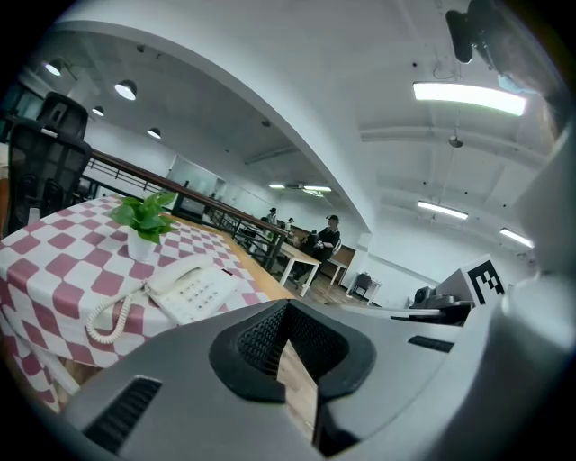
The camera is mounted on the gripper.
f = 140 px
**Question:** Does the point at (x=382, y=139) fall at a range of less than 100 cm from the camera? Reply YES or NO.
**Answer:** NO

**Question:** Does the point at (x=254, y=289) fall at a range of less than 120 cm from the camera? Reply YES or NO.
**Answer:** YES

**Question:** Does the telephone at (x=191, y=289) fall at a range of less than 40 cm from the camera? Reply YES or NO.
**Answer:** YES

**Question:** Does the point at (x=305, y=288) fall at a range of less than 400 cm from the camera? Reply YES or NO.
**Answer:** YES

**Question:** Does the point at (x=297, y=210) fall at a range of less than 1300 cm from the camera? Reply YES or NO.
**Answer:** YES

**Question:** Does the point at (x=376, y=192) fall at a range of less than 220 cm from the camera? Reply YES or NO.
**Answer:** NO

